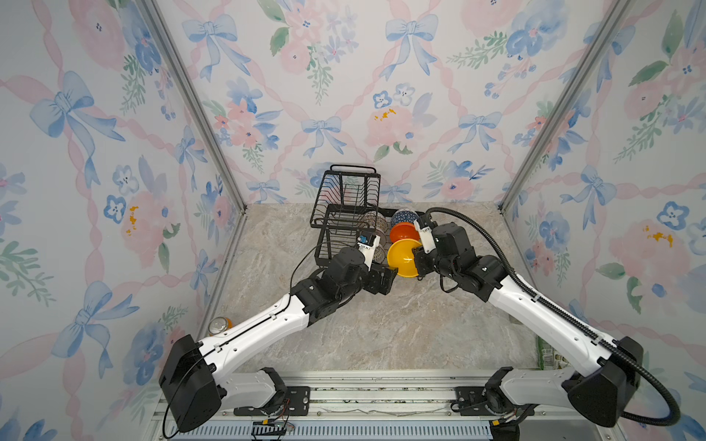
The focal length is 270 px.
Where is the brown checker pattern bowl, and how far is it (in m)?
(378, 221), 1.113 m
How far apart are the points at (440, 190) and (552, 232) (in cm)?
44.6
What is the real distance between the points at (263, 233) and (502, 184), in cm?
103.9
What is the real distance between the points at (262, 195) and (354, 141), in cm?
49.1
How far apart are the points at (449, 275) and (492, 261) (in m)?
0.096
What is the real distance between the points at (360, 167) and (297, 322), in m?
0.642
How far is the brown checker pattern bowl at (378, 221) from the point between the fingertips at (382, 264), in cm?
38.3
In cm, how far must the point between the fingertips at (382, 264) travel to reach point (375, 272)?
11.1
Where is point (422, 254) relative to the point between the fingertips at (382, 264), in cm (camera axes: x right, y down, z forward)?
9.3, -3.3, -7.2
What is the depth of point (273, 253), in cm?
107.4
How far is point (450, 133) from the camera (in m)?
1.008
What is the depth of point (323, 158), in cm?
108.5
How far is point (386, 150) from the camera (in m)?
1.061
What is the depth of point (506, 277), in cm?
51.6
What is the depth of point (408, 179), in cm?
116.0
